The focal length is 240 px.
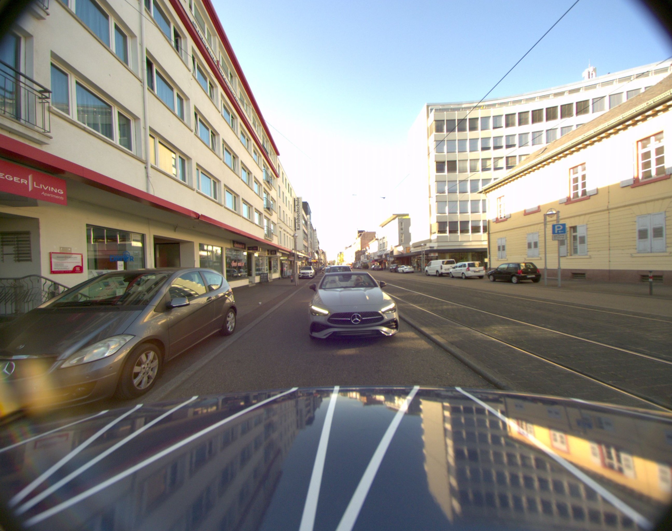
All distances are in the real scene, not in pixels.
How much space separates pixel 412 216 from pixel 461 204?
11218mm

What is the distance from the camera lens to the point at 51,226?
5.49 m

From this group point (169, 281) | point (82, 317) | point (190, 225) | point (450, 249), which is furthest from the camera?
point (450, 249)

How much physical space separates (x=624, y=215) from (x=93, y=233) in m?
24.0

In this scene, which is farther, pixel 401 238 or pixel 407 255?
pixel 401 238

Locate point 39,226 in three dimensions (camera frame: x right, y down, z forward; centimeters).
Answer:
(-662, -92, 524)

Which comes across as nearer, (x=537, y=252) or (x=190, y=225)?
(x=190, y=225)

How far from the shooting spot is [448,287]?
49.5 feet

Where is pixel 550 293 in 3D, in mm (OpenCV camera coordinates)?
(10885, 1277, 12058)

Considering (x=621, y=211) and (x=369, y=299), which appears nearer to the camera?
(x=369, y=299)

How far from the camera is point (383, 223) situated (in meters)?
75.7

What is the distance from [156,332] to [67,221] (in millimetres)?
5384

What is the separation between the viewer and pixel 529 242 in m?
19.7

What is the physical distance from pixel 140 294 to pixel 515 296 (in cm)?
1387

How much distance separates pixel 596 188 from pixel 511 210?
6841mm

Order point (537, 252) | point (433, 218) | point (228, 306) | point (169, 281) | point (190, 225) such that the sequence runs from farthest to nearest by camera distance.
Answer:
point (433, 218), point (537, 252), point (190, 225), point (228, 306), point (169, 281)

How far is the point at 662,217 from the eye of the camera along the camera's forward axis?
464 inches

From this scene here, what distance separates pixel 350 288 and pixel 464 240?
35708 millimetres

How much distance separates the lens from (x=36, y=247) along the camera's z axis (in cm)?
521

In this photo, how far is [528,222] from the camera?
64.7 ft

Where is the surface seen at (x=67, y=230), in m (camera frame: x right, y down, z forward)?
(-6.64, -0.93, 5.82)

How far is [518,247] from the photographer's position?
2084cm

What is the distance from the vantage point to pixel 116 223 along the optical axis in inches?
282
